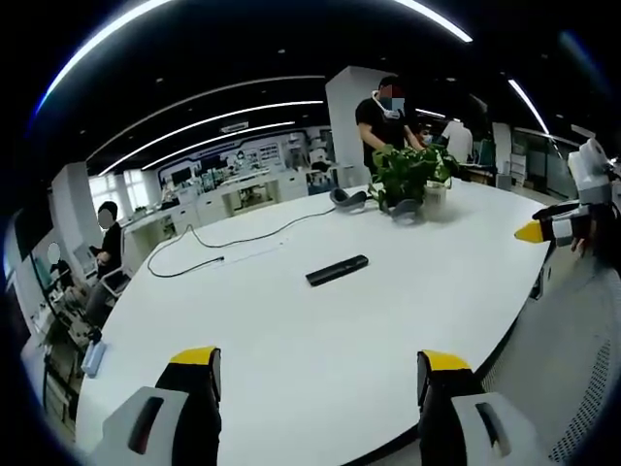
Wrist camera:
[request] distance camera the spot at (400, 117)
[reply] It's 1333 millimeters away.
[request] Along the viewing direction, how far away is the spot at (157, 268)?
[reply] I'd estimate 622 millimeters.
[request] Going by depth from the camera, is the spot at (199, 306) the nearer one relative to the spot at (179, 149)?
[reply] yes
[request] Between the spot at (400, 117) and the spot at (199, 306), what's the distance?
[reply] They're about 1773 millimeters apart.
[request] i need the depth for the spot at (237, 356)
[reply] Approximately 282 millimeters.
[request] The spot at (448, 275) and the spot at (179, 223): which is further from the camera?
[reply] It would be the spot at (179, 223).
